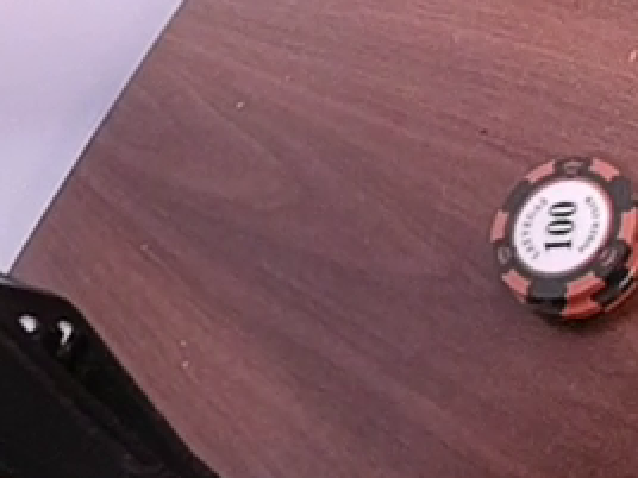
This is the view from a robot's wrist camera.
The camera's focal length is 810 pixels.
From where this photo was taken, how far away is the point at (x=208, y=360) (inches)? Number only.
10.8

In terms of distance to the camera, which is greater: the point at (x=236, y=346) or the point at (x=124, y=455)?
point at (x=236, y=346)

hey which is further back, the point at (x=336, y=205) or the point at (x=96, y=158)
point at (x=96, y=158)

